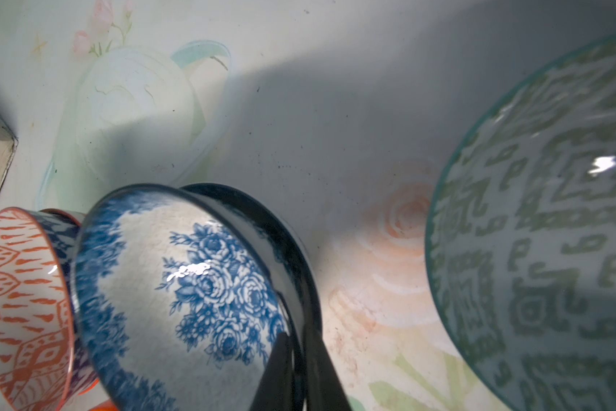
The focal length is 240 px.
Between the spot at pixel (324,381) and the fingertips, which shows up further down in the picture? the spot at pixel (324,381)
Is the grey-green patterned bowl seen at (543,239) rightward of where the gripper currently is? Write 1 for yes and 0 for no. 1
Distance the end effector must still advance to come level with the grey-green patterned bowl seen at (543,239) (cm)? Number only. 3.2
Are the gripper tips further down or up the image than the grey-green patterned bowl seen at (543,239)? down
